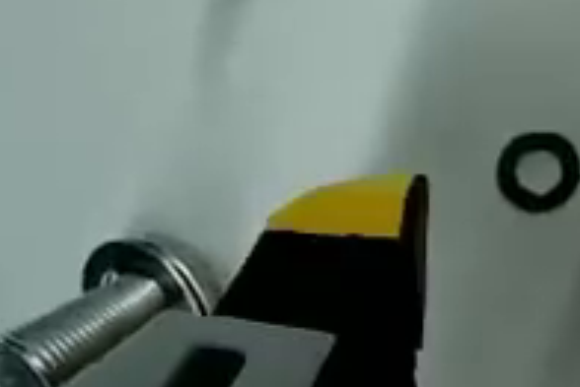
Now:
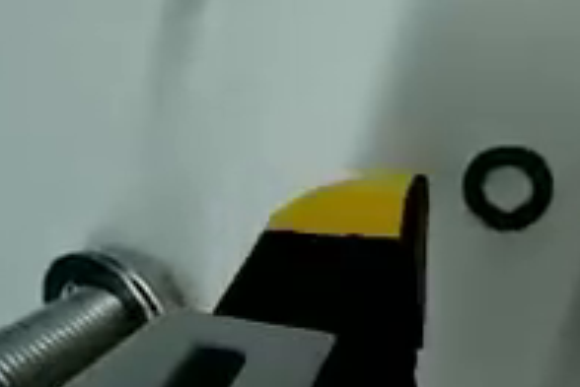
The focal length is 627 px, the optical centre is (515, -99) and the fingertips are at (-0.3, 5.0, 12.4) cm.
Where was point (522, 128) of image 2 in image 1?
[550, 116]
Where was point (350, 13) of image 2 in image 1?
[385, 9]
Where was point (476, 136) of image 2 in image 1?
[509, 123]
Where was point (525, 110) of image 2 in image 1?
[549, 102]
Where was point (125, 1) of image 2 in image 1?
out of view
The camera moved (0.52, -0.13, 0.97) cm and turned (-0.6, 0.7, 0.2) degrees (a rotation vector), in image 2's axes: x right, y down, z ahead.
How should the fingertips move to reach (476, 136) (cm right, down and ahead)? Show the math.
Same point in image 1: (509, 123)
Lens distortion: too large to triangulate
Depth ~ 13.0 cm
Right of the camera ~ -0.8 cm
Down from the camera ~ 5.2 cm
From the fingertips = (right, down, depth) - fingertips = (-0.8, 5.2, 13.0) - (-0.3, 5.0, 12.4) = (-0.5, 0.2, 0.6) cm
Is that point where the fingertips would close? maybe
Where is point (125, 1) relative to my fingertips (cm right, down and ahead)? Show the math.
Same point in image 1: out of view, so can't triangulate
Depth ~ 13.2 cm
Right of the camera ~ -9.6 cm
Down from the camera ~ 2.5 cm
From the fingertips = (right, down, depth) - fingertips = (-9.6, 2.5, 13.2) - (-0.3, 5.0, 12.4) = (-9.3, -2.5, 0.8) cm
Is that point where the fingertips would close? no
